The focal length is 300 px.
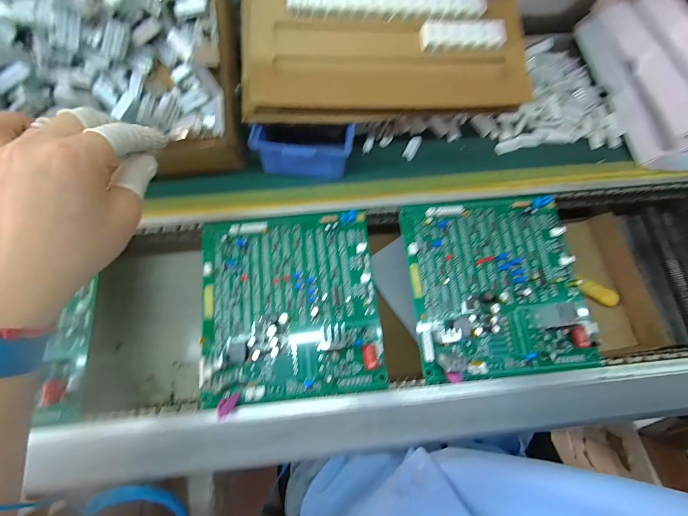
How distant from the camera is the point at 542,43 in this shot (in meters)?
0.380

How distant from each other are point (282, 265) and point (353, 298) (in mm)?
84

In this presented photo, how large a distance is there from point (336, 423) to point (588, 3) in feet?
1.827

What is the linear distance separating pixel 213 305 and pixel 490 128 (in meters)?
0.376

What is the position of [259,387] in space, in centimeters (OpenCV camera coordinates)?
(-8.1, 12.4, 28.3)

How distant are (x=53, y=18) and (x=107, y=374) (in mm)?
384

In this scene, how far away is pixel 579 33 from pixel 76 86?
584mm

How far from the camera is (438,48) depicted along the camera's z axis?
304mm

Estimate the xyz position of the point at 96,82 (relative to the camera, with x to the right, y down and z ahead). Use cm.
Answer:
(-25.7, -18.2, 30.8)

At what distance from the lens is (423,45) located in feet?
1.003

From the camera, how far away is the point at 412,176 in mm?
346

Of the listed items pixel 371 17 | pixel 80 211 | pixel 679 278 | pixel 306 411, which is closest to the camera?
pixel 80 211

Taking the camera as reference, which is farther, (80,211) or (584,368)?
(584,368)

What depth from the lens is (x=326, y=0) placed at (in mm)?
297

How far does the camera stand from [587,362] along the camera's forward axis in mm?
293

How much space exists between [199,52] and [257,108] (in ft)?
0.314

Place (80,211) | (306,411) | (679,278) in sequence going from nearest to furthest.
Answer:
(80,211) → (306,411) → (679,278)

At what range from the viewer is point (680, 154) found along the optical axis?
0.325 metres

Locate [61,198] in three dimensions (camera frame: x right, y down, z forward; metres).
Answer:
(-0.151, -0.032, 0.158)

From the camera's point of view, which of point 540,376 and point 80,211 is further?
point 540,376

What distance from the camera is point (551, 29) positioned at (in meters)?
0.393

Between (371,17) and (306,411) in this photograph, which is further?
(371,17)

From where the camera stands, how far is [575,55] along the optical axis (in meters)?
0.382
